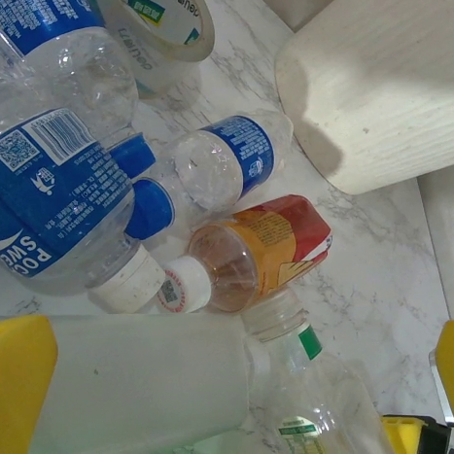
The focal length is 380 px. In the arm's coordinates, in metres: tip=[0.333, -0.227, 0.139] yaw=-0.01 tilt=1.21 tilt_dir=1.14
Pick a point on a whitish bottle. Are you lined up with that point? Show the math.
Whitish bottle: pixel (126, 386)
Going straight down, the gripper lands at: (104, 363)
Offset right in the image ≈ 0.010 m
Offset up in the image ≈ -0.006 m
Image right, in the arm's axes = (cos(yaw), sin(yaw)) = (cos(-0.01), sin(-0.01)) = (1.000, -0.010)
Image up, in the arm's axes = (-sin(yaw), cos(yaw)) = (0.010, 1.000)
Move = offset right × image right + offset up × image up = 0.010 × (1.000, -0.010) + (-0.006) × (0.010, 1.000) = (0.010, -0.006) m
Goal = tip + move = (0.333, -0.227) + (0.010, -0.006) = (0.343, -0.233) m
Distance to move = √(0.010² + (-0.006)²) = 0.012 m
Lined up (within 0.02 m)? 0.012 < 0.02, so yes
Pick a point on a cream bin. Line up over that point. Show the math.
Cream bin: pixel (418, 85)
Going straight down, the gripper lands at: (104, 363)
Offset right in the image ≈ 0.204 m
Offset up in the image ≈ 0.252 m
Image right, in the arm's axes = (cos(yaw), sin(yaw)) = (cos(-0.01), sin(-0.01)) = (1.000, -0.010)
Image up, in the arm's axes = (-sin(yaw), cos(yaw)) = (0.010, 1.000)
Move = offset right × image right + offset up × image up = 0.204 × (1.000, -0.010) + 0.252 × (0.010, 1.000) = (0.207, 0.250) m
Goal = tip + move = (0.333, -0.227) + (0.207, 0.250) = (0.540, 0.023) m
Distance to move = √(0.207² + 0.250²) = 0.325 m
Lined up before the move (within 0.02 m)? 0.325 ≥ 0.02, so no
